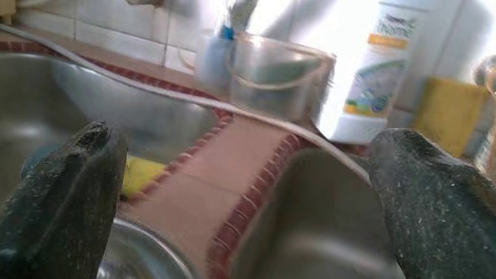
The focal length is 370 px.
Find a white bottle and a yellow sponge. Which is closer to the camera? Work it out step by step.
White bottle: at (369, 75), depth ≈ 40.3 cm
Yellow sponge: at (141, 171), depth ≈ 53.5 cm
Compare the depths: 40.3 < 53.5
Closer: white bottle
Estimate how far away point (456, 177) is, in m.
0.070
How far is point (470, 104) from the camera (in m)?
0.428
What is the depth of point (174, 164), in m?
0.337
